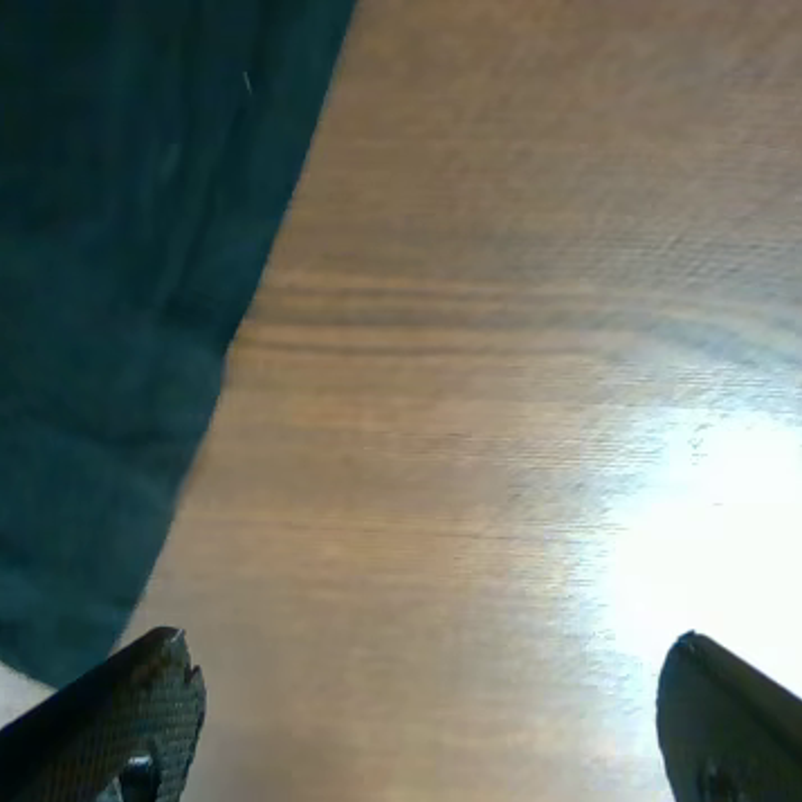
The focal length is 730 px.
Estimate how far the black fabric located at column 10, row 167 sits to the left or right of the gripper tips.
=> I'd say 136 mm to the left.
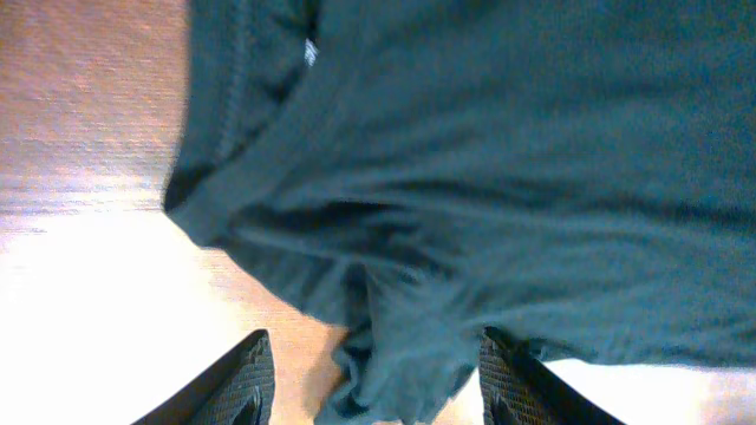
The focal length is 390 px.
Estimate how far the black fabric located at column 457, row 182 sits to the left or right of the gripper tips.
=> I'd say 41 mm to the right.
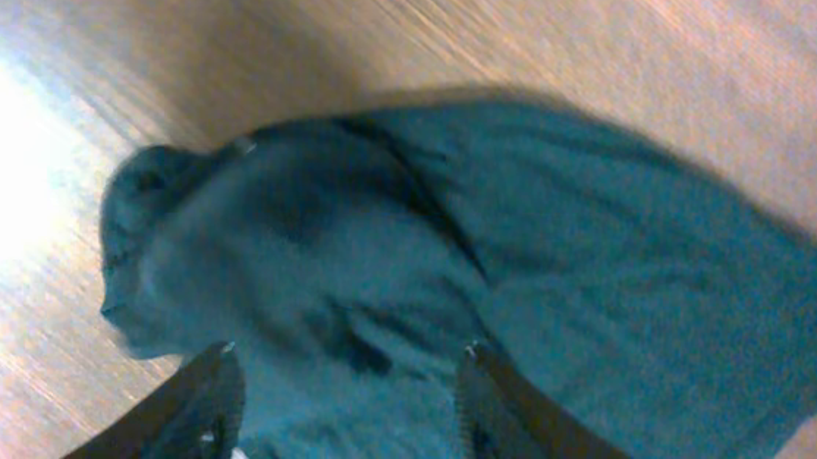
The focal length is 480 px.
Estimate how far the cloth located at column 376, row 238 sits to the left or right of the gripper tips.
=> I'd say 16 mm to the right.
